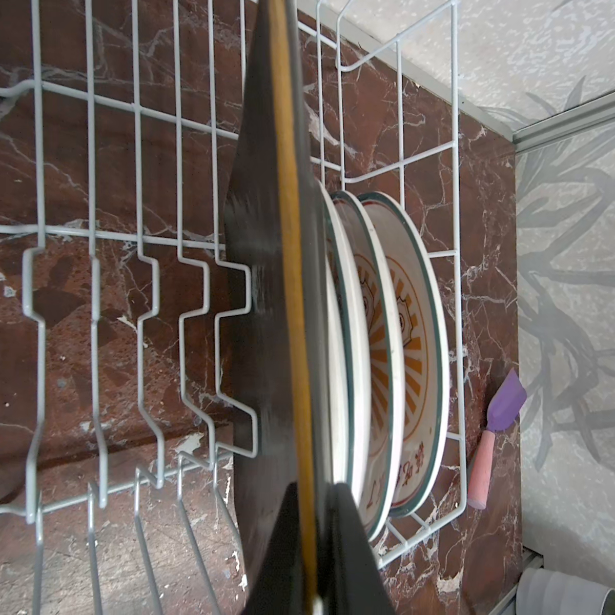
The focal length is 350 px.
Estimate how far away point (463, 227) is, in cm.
50.3
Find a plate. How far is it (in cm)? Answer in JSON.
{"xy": [412, 276], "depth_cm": 18.3}
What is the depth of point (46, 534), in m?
0.212
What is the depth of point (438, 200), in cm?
46.7
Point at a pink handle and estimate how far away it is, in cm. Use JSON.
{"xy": [477, 492], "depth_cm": 46.5}
